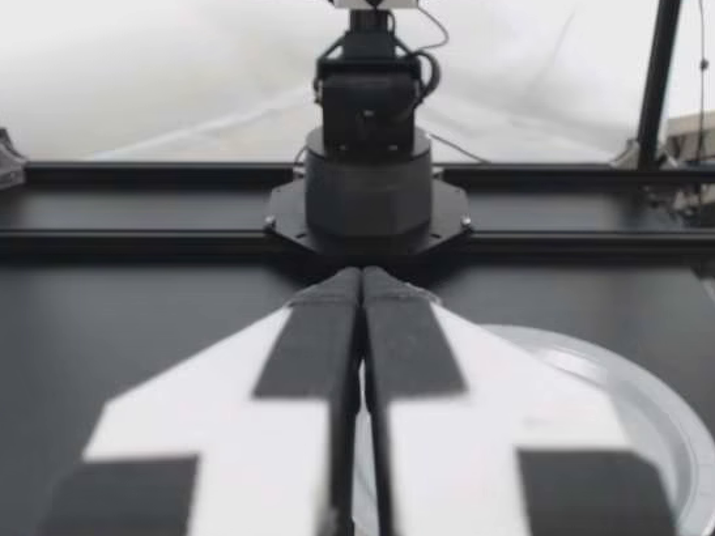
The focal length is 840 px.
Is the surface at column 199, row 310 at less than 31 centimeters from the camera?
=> No.
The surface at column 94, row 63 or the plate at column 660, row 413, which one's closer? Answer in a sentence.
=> It's the plate at column 660, row 413.
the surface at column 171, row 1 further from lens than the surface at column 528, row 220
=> Yes.
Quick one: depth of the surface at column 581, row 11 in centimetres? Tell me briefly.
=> About 96.4 centimeters.
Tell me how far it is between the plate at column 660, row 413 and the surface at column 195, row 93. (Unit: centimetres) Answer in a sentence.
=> They're about 73.3 centimeters apart.
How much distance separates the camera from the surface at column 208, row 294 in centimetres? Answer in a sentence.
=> The camera is 73.4 centimeters from the surface at column 208, row 294.
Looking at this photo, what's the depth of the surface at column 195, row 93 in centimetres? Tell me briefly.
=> Looks like 107.5 centimeters.
